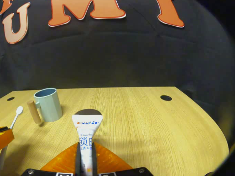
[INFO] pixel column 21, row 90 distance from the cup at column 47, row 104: 22 inches
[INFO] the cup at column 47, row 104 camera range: 10 inches
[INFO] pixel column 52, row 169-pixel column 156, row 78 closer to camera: pixel column 52, row 169
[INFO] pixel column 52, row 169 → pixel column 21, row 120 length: 14 inches
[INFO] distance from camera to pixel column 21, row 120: 10 inches
